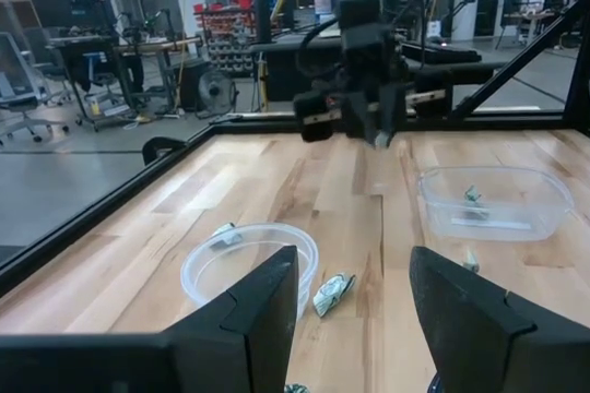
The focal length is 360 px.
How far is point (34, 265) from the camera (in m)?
0.364
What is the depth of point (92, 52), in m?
3.206
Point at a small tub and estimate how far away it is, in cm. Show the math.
Pixel: (503, 203)
Endpoints: (426, 204), (573, 204)
Apparent size = 573 - 426 = 147 px
Actual size ≈ 16.3 cm
Distance from the camera = focal length * actual size / apparent size = 360 * 16.3 / 147 = 39.9 cm
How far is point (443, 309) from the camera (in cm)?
8.3
